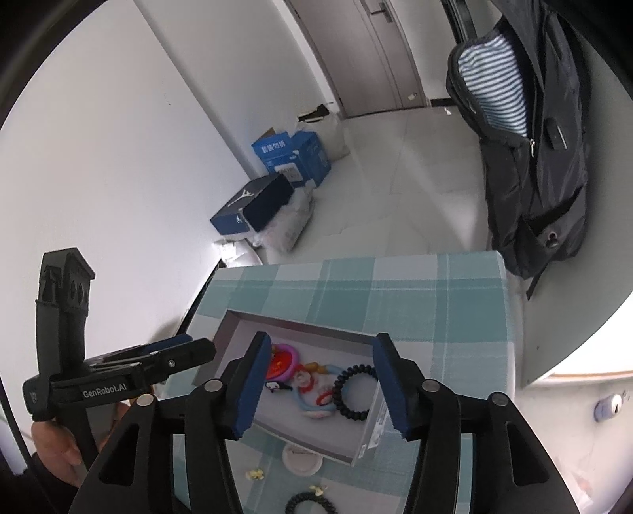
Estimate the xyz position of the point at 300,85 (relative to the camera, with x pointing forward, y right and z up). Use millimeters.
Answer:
(1564, -185, 1550)

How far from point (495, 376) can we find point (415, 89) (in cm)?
232.7

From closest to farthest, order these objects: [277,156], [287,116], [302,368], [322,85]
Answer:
1. [302,368]
2. [277,156]
3. [287,116]
4. [322,85]

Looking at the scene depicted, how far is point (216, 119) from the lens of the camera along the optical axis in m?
1.01

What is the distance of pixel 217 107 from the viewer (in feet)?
3.27

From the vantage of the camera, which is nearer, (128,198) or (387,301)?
(387,301)

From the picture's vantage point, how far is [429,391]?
2.78 inches

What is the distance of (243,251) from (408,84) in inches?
77.87

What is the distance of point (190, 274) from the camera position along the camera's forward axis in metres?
1.01

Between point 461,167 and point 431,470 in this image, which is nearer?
point 431,470

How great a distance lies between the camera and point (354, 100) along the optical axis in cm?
189.0

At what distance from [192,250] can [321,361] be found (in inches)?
39.20

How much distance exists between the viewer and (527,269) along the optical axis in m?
0.30

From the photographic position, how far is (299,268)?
0.34 meters

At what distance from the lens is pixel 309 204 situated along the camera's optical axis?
1.17 metres

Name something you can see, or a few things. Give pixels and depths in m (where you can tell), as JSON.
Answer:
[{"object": "black coil hair tie", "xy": [353, 392]}, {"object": "grey open box", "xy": [301, 329], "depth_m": 0.220}]

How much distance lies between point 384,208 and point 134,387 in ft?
3.46

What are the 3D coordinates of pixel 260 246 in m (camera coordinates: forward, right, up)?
(1.124, -0.295, 0.133)
